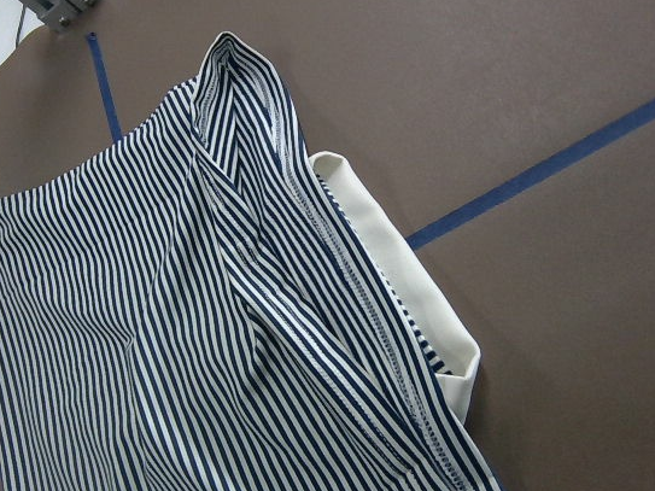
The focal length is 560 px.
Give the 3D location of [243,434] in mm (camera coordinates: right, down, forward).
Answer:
(-51, 115, 333)

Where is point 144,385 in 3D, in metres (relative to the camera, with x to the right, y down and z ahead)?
(-0.119, 0.091, 0.356)

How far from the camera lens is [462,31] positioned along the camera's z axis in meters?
0.36

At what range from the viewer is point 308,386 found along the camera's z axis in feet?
1.06

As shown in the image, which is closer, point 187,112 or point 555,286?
point 555,286

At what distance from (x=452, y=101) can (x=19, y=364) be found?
380mm

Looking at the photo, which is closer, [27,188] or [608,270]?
[608,270]

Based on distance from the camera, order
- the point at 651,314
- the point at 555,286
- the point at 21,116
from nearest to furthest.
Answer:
the point at 651,314
the point at 555,286
the point at 21,116

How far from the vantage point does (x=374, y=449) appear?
0.29m

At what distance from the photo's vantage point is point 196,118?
0.39 meters

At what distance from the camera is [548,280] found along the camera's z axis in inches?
11.61

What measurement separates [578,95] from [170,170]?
282 mm

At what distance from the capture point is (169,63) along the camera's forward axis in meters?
0.47

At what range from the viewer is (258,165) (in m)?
0.39

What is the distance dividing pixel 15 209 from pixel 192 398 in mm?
246

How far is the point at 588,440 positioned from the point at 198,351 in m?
0.23

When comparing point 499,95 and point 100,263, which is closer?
point 499,95

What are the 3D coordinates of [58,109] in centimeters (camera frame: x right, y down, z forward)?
(-25.1, -12.7, 51.6)

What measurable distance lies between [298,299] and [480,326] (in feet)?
0.35

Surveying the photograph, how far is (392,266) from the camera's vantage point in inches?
12.78

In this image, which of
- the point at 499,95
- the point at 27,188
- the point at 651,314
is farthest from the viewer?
the point at 27,188

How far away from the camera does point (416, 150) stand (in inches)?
13.82

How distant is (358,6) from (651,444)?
32.6 centimetres
